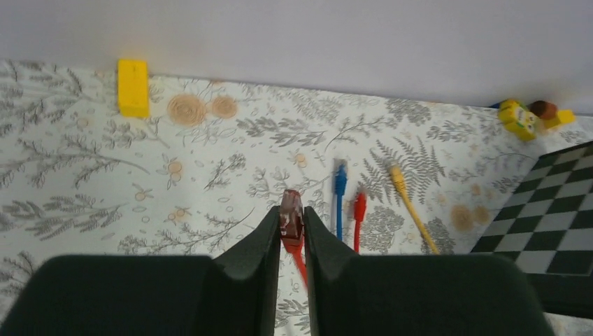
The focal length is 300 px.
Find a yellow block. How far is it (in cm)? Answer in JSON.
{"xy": [133, 87], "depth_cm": 28.8}
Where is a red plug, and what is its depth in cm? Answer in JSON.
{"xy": [291, 212], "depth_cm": 13.5}
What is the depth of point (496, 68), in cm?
40.4
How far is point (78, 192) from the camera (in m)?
0.269
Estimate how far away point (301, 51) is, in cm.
31.9
